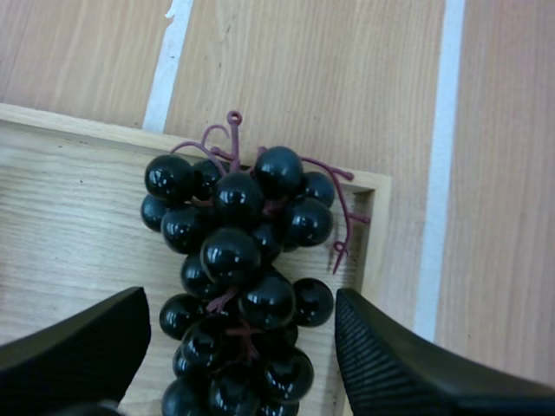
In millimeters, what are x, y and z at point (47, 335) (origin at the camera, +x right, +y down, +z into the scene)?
(-53, 28, 75)

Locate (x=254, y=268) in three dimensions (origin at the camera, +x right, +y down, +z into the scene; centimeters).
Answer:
(-0.9, 2.0, 11.6)

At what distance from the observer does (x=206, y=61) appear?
194 mm

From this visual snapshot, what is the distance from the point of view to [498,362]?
17.8 cm

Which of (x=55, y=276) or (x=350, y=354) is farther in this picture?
(x=55, y=276)

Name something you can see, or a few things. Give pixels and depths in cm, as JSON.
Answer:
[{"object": "wooden table", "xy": [286, 78], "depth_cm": 19.4}, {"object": "wooden tray", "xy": [78, 198], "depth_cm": 17.3}]

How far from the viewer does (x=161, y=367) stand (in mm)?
165

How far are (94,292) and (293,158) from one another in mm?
121

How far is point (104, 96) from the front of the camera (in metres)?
0.190

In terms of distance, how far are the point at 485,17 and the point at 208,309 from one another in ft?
0.754

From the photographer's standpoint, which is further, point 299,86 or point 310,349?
point 299,86

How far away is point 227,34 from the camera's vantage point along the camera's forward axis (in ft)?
0.644

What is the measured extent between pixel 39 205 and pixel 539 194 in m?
0.274

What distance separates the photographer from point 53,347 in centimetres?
6.9

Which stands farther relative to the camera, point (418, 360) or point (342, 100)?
point (342, 100)

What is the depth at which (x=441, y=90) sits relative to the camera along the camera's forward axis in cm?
19.6

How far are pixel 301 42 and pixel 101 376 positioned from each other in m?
0.190

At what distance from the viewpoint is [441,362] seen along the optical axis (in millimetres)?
65
